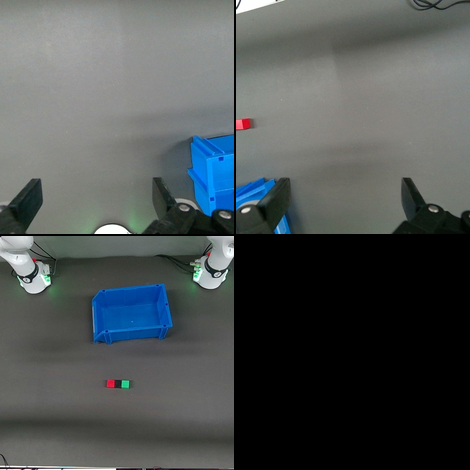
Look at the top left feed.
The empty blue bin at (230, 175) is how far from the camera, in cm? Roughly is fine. 65 cm
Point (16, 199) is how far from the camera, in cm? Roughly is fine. 12 cm
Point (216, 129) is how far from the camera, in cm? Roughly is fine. 61 cm
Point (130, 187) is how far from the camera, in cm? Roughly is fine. 66 cm
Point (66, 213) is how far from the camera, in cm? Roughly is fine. 68 cm
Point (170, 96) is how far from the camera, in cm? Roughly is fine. 58 cm
